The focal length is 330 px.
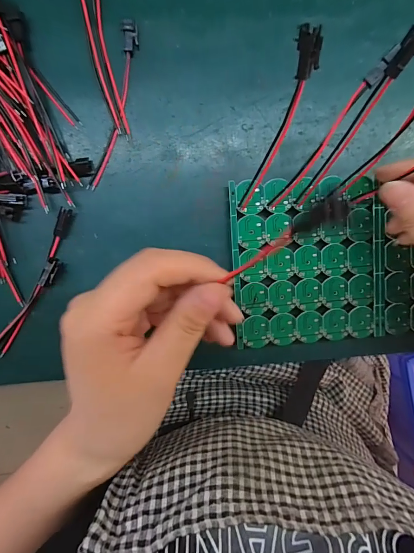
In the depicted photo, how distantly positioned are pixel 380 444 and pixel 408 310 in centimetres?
20.0

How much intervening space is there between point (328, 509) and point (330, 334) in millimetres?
103

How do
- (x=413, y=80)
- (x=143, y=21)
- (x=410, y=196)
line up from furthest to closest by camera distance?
(x=413, y=80), (x=143, y=21), (x=410, y=196)

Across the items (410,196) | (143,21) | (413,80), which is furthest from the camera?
(413,80)

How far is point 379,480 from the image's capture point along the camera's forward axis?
178 mm

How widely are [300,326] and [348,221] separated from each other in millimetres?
77

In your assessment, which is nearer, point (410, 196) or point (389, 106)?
point (410, 196)

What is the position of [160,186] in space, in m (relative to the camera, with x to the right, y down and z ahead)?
(-0.030, -0.059, 0.214)

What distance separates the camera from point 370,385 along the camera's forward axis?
0.38m

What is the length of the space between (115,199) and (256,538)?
203mm

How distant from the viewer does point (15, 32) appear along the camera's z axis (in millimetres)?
189

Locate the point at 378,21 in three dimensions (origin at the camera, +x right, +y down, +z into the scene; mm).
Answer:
(112, -167, 216)

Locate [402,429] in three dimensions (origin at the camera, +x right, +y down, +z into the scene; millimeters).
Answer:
(510, 398, 859)

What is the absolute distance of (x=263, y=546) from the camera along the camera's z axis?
0.523 feet

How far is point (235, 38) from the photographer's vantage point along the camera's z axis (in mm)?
206

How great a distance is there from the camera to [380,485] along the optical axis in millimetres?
174

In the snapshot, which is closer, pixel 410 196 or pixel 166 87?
pixel 410 196

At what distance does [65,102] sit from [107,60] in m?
0.04

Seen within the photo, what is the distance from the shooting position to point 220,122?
0.699ft

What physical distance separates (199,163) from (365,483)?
0.20 meters

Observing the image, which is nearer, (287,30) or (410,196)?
(410,196)

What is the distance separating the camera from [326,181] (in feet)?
0.72

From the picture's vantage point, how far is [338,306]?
22.5 cm
